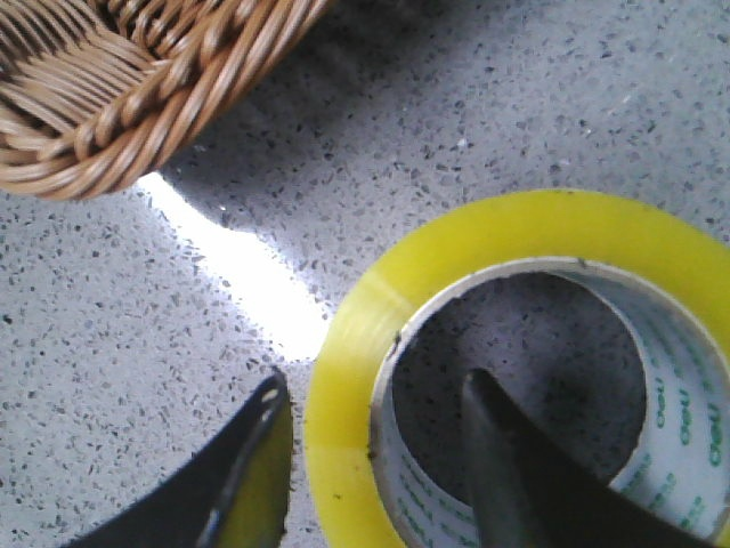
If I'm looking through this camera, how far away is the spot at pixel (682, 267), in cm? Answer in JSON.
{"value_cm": 11.9}

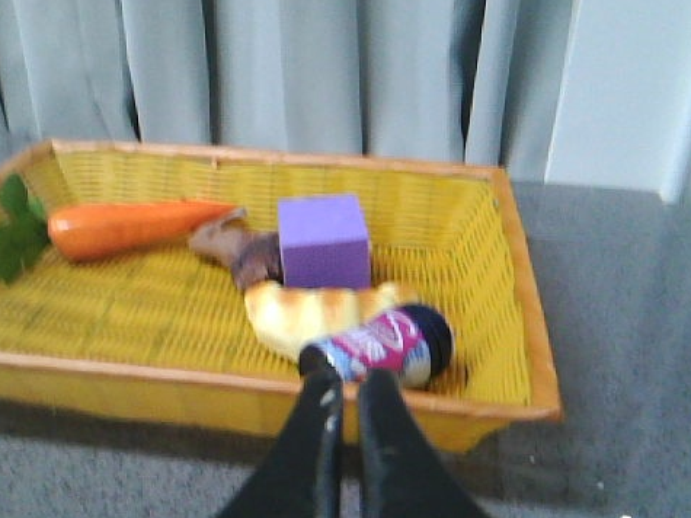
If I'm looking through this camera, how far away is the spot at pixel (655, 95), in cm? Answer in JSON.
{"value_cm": 66.7}

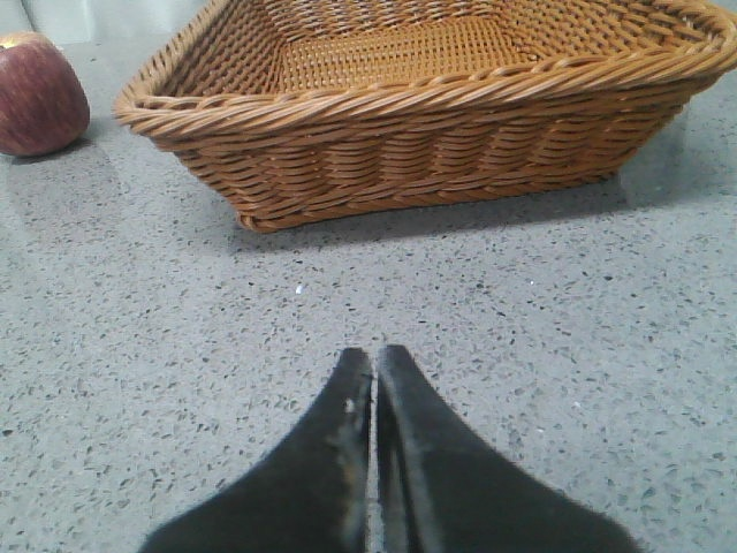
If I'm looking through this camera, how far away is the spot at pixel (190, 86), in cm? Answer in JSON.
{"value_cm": 27.4}

